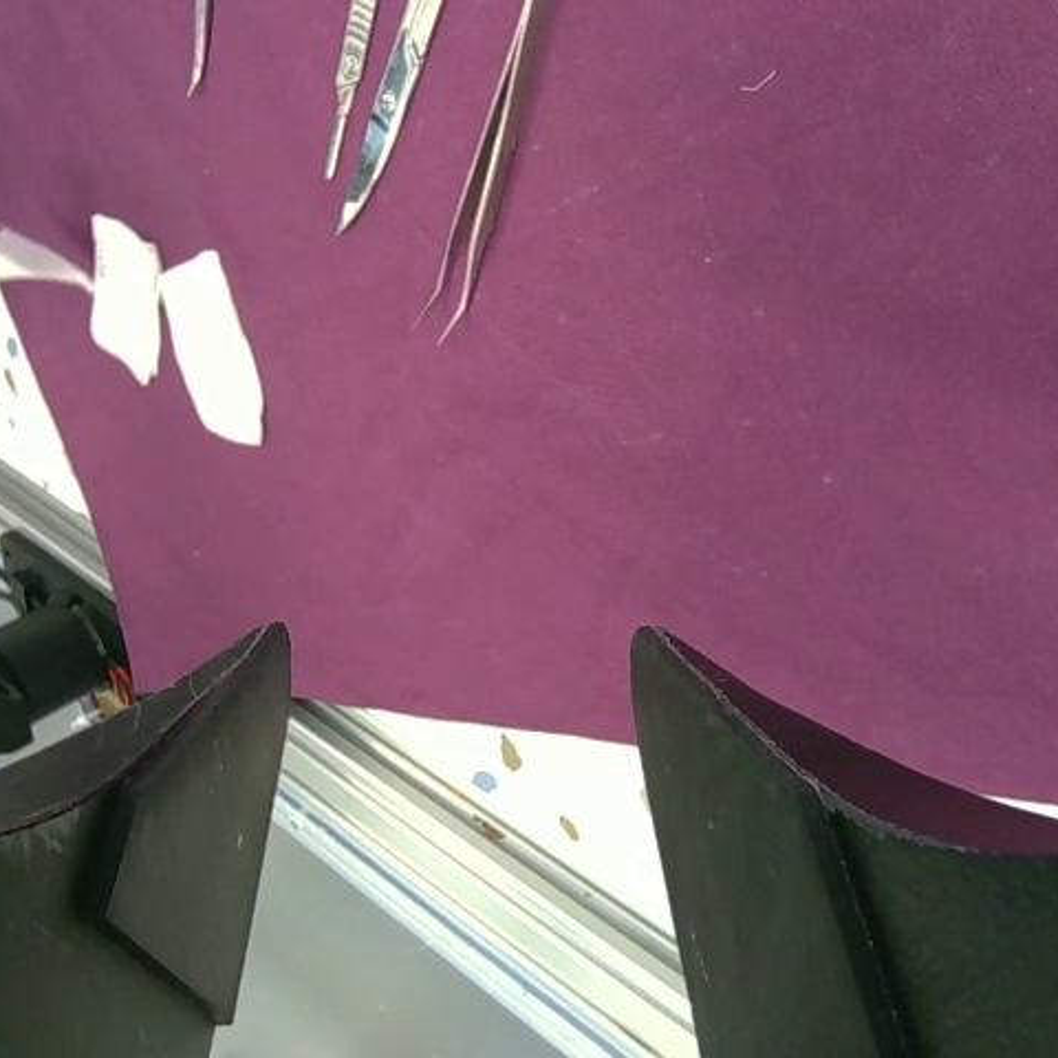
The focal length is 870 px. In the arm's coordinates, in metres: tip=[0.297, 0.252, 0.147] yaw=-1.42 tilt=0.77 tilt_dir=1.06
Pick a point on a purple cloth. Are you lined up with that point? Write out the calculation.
Purple cloth: at (790, 395)
Spot straight below the gripper: (750, 448)
Gap right in the image ≈ 0.009 m
Gap up in the image ≈ 0.017 m
Image right, in the arm's axes = (cos(yaw), sin(yaw)) = (cos(-1.42), sin(-1.42)) = (0.150, -0.989)
Image up, in the arm's axes = (-sin(yaw), cos(yaw)) = (0.989, 0.150)
Move = gap right × image right + gap up × image up = 0.009 × (0.150, -0.989) + 0.017 × (0.989, 0.150) = (0.018, -0.006) m
Goal = tip + move = (0.297, 0.252) + (0.018, -0.006) = (0.315, 0.246) m
Distance to move = √(0.018² + (-0.006)²) = 0.019 m
Lined up (within 0.02 m)? 0.019 < 0.02, so yes
